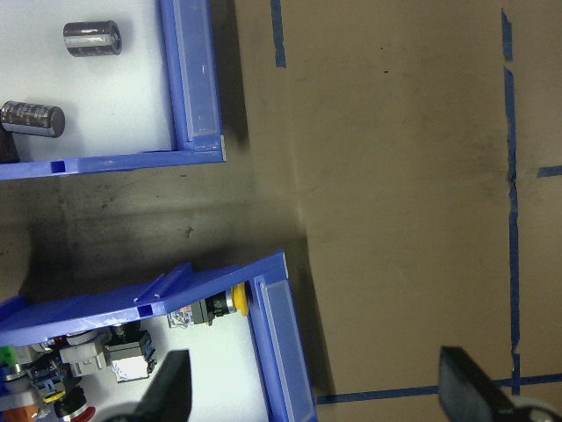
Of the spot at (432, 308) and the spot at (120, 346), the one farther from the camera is the spot at (432, 308).
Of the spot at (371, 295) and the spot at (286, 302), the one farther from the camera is the spot at (371, 295).
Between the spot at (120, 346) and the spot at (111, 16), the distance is 328 mm.
